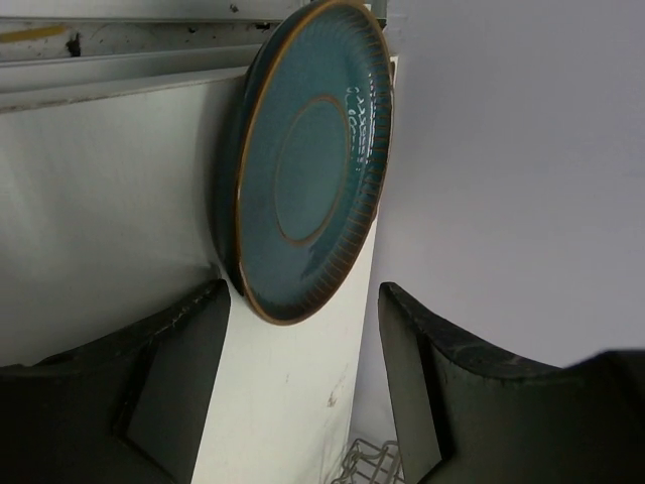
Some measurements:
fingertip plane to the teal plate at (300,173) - 5.3 cm.
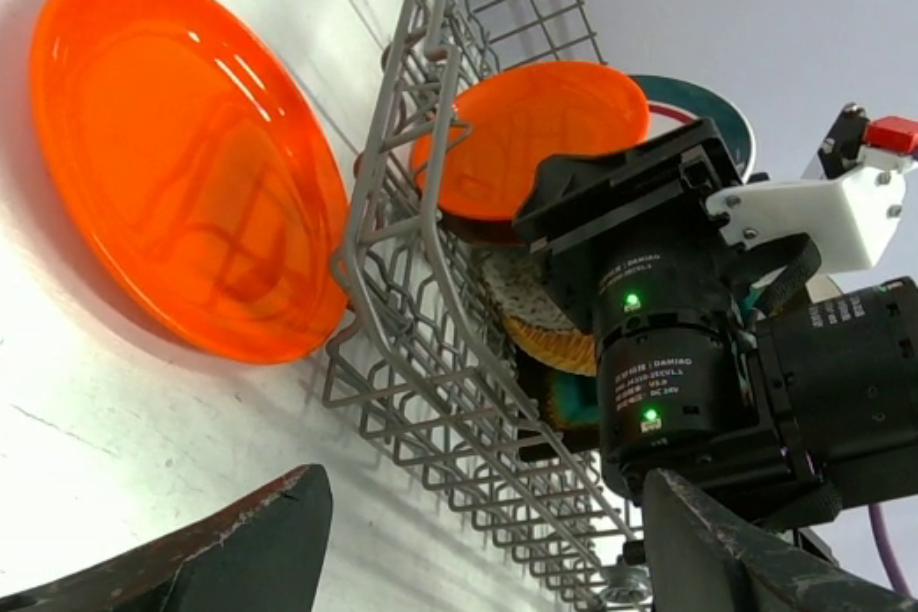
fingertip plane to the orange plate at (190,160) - 16.1 cm.
